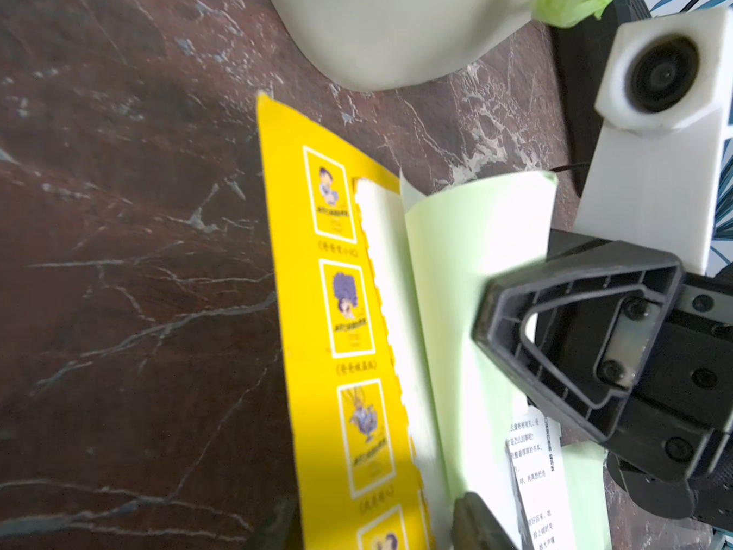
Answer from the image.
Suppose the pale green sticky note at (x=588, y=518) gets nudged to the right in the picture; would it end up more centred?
No.
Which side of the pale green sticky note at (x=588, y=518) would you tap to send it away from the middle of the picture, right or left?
Left.
